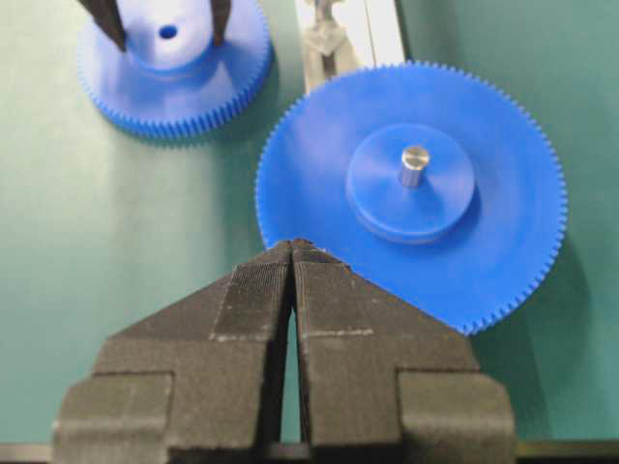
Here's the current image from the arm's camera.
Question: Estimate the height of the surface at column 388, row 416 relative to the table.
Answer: 264 millimetres

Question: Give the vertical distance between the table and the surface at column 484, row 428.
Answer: 263 millimetres

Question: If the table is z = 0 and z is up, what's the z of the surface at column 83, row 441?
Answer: 266 millimetres

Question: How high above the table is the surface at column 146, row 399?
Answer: 264 millimetres

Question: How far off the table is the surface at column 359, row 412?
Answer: 264 millimetres

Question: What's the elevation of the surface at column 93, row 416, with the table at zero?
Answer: 266 millimetres

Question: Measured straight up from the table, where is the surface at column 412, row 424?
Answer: 264 millimetres

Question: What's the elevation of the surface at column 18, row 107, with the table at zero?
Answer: 0 millimetres

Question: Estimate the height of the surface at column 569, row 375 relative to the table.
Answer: 0 millimetres

